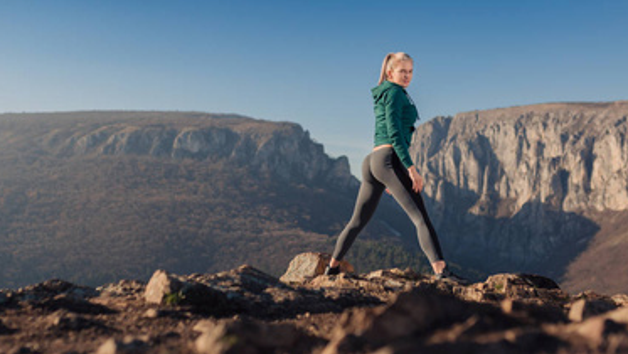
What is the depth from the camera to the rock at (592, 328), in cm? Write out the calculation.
Opposite edges: (567, 329), (624, 325)
Physical span parallel to the image plane: about 35.7 cm
Apparent span = sqrt((624 - 567)^2 + (329 - 325)^2) = 57 px
Focal length: about 470 px
Distance = focal length * physical span / apparent span = 470 * 35.7 / 57 = 294.4 cm
